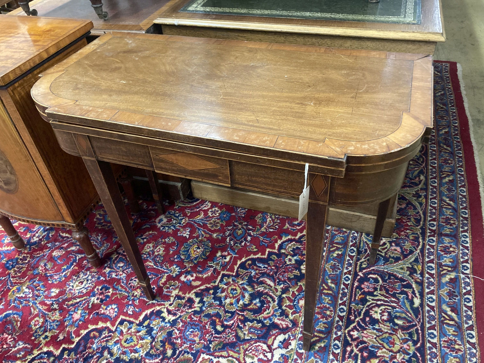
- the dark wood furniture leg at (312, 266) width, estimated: 0.04 m.
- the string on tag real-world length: 0.09 m.
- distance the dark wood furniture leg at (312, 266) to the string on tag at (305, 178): 0.39 m.
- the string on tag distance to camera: 1.41 m.
